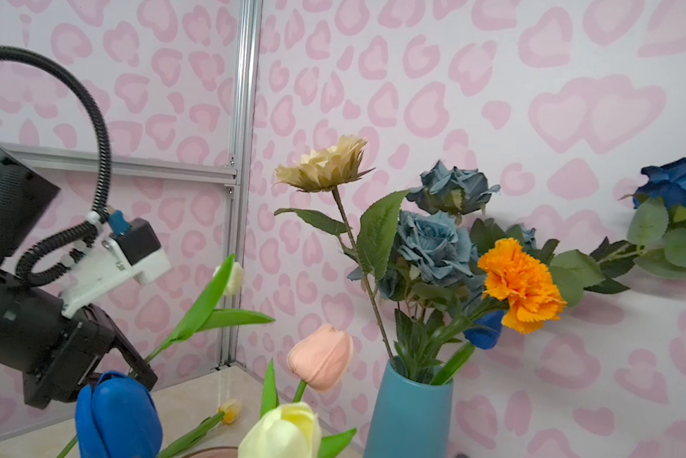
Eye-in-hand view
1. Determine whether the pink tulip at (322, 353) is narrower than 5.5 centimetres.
yes
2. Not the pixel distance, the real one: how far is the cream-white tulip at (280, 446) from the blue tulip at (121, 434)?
about 7.7 centimetres
